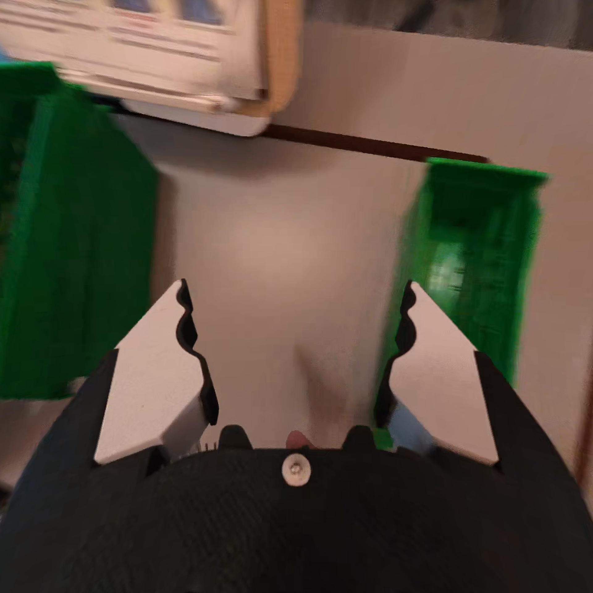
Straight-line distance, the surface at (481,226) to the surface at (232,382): 369 millimeters.
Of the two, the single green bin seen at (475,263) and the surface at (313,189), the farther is the surface at (313,189).
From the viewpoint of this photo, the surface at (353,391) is 325 millimeters away.
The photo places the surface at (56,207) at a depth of 217 millimeters.
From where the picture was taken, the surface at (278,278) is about 343 millimeters away.
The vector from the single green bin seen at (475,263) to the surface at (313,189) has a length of 223 millimeters.
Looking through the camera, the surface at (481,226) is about 293 millimeters away.
